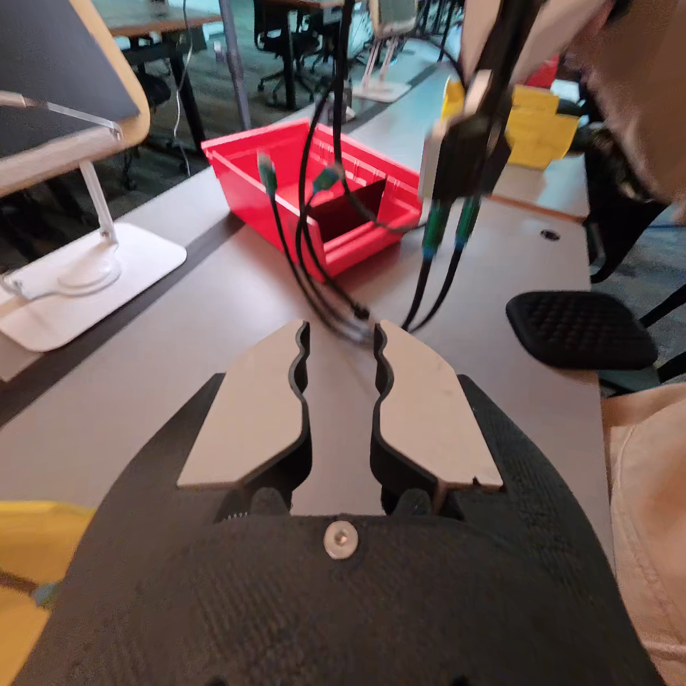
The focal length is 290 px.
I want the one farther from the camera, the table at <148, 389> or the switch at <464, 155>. table
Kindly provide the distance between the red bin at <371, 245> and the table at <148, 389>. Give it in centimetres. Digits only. 33.8
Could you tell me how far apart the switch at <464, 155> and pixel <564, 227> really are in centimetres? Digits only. 54.6
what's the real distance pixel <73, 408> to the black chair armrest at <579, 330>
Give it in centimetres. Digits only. 59.7
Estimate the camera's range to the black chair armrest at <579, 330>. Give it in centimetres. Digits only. 37.4
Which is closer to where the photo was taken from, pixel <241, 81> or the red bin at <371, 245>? red bin at <371, 245>
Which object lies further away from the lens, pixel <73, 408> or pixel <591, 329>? pixel <591, 329>
